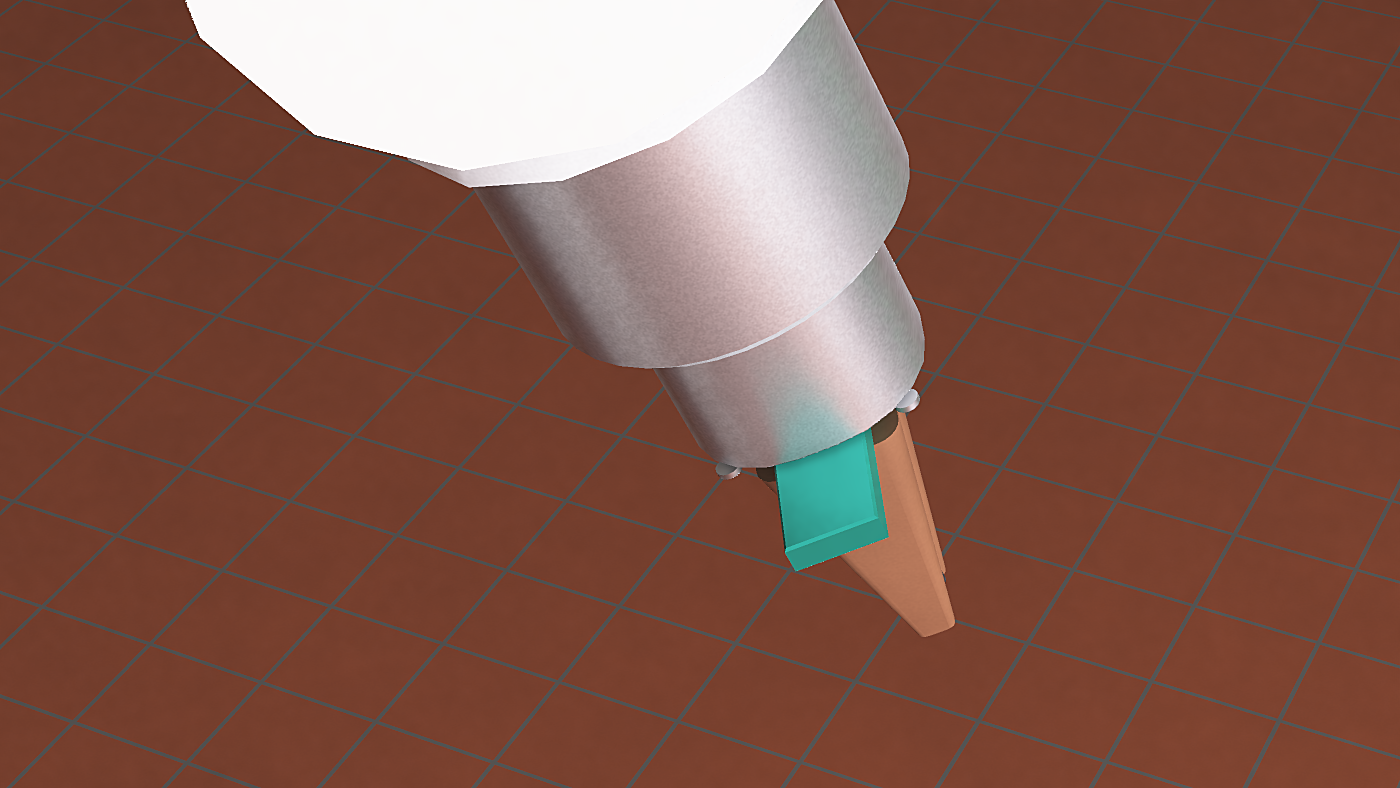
Which of these is closer to the viewer: the point at (851, 535) or the point at (1336, 270)? Answer: That would be the point at (851, 535).
Would you say the point at (525, 43) lies more than 30 cm from where the camera is? Answer: yes
Give the depth of the point at (406, 470) relative to the camera. Answer: Looks like 125.3 cm.
